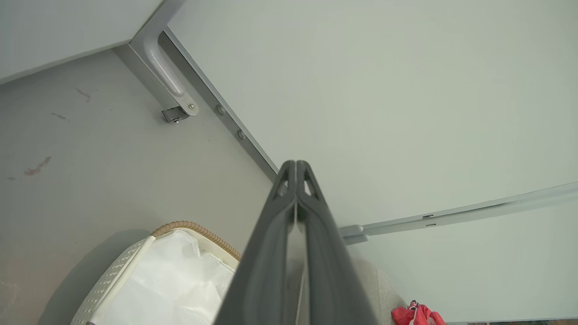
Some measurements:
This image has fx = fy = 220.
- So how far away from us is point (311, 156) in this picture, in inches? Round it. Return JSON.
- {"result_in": 29}
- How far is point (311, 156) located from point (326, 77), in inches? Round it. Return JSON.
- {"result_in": 10}
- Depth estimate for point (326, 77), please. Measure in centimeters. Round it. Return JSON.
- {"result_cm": 56}
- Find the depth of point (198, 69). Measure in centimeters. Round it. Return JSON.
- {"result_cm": 63}
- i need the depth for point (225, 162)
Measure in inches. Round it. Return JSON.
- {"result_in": 28}
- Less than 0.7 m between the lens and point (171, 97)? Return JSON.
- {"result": true}
